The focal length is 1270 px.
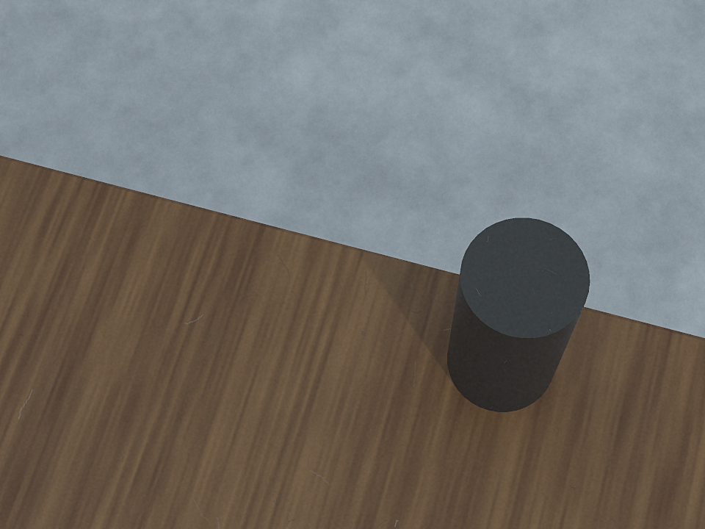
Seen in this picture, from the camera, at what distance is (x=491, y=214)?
1432 mm

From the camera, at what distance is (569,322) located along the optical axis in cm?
40.0

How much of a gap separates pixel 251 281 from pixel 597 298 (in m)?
0.941

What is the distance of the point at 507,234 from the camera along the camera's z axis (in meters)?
0.412

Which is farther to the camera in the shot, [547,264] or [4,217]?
[4,217]

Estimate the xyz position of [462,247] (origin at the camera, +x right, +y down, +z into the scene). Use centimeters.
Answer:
(12.3, -1.9, 141.8)

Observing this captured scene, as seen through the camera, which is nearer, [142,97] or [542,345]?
[542,345]

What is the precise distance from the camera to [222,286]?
502mm

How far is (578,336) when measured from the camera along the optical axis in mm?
492

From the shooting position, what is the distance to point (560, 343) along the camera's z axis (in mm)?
419

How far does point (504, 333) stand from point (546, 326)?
0.043 ft

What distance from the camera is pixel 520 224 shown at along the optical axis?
1.356 ft

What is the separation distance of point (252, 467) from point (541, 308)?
0.137 meters

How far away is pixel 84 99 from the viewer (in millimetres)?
1498

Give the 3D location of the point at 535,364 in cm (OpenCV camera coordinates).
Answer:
(6.2, 3.4, 42.8)

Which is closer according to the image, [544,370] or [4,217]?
[544,370]

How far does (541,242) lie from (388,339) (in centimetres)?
10.1
